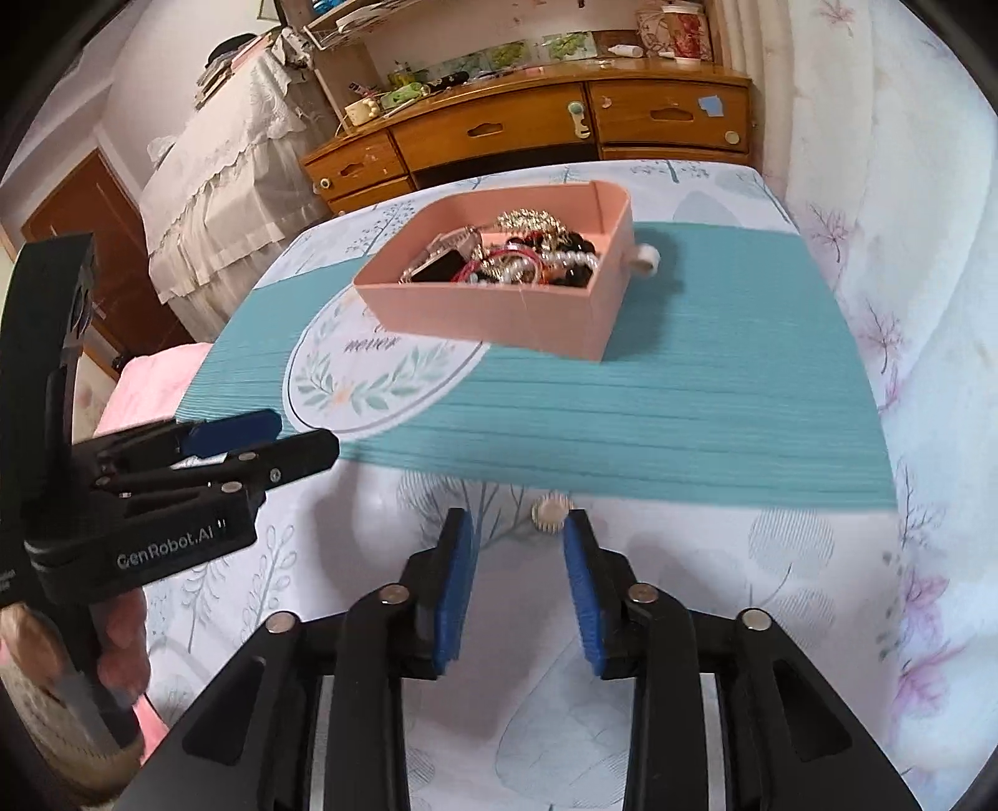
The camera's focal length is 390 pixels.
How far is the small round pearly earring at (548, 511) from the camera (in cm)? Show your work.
Real size ≈ 1.9 cm
Edge pixels: (539, 530), (559, 493)
Size in pixels = sqrt((559 - 539)^2 + (530 - 493)^2) = 42 px
Distance = focal length * real size / size in pixels = 390 * 1.9 / 42 = 17.6 cm
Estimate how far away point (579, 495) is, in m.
0.17
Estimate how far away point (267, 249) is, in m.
1.04
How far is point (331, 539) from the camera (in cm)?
19.2
